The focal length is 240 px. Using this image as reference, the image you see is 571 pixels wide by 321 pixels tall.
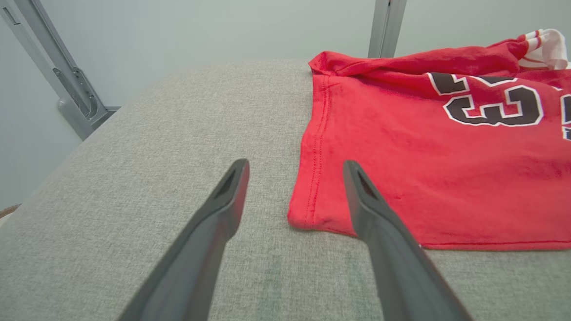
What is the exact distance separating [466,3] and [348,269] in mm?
717

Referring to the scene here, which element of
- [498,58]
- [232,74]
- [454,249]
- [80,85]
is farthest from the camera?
[80,85]

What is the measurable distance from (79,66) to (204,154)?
904mm

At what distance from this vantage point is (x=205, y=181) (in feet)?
0.654

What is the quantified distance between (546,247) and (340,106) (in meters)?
0.180

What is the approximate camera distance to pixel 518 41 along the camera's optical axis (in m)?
0.251

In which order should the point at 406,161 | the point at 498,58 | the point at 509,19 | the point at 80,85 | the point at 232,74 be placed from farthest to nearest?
the point at 80,85
the point at 509,19
the point at 232,74
the point at 498,58
the point at 406,161

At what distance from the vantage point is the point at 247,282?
0.473 ft

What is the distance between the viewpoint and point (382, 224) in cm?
7.4

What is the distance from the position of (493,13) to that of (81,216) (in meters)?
0.863

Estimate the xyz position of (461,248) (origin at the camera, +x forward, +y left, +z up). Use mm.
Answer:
(143, -108, -54)

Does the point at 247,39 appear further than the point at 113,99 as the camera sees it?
No

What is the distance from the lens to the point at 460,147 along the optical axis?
197mm

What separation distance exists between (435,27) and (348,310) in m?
0.716

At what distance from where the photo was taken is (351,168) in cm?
10.0

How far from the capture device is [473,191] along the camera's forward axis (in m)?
0.164

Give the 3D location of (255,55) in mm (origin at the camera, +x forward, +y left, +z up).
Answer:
(701, 87, 314)

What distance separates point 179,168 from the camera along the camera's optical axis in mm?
213

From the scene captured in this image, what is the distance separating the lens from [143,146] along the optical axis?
24.4 centimetres

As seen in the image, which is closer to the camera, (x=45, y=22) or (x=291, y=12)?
(x=291, y=12)

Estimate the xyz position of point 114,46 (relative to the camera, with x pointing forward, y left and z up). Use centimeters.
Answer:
(73.1, 53.9, 36.0)

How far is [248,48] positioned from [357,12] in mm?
313
